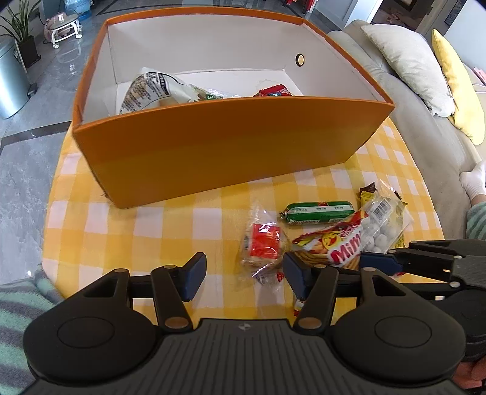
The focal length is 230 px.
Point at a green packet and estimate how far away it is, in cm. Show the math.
Pixel: (306, 213)
Edges: (316, 202), (318, 223)
Apparent span = √((318 - 316)² + (223 - 202)²) = 21 px
Physical span ≈ 2.2 cm
Distance = focal length × physical span / apparent span = 230 × 2.2 / 21 = 24.1 cm
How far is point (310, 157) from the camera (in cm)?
23.9
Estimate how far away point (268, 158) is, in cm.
21.0
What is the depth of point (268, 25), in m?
0.260
